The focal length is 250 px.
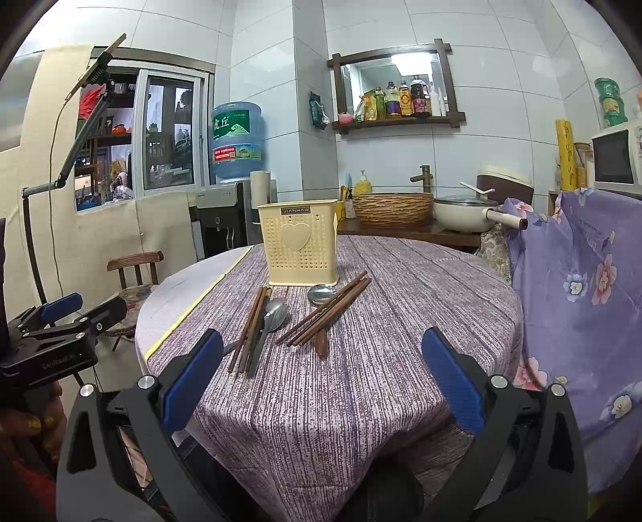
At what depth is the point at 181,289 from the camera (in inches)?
18.49

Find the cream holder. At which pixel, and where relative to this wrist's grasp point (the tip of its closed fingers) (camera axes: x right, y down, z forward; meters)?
(299, 241), offset (-0.041, -0.069, 0.308)

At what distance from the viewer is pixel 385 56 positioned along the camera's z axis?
3.480ft

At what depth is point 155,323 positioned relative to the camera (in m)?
0.329

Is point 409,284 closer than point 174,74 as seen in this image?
Yes

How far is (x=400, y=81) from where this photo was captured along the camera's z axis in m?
1.109

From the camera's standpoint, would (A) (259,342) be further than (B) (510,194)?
No

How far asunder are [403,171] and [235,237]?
3.154ft

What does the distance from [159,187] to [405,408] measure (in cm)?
131.6

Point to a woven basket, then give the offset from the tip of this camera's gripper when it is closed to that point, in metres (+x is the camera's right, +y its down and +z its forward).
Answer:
[393, 209], offset (0.289, -0.239, 0.825)

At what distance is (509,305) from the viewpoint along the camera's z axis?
0.996 feet

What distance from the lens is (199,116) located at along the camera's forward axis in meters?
1.094

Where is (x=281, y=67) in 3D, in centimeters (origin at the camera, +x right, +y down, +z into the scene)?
(-21.5, -101.8, 100.6)

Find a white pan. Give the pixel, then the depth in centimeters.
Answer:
(468, 213), 77.1 centimeters

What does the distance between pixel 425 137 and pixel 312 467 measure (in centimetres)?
143.3

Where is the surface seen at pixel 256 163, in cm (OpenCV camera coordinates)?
(-32.4, -47.1, 112.4)

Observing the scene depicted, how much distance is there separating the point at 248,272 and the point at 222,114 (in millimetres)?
879

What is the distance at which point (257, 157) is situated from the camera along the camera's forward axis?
1.114 metres

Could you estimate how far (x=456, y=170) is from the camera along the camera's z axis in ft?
3.706

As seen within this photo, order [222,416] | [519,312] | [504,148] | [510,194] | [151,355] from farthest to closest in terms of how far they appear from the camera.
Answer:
[504,148] > [510,194] > [519,312] > [151,355] > [222,416]
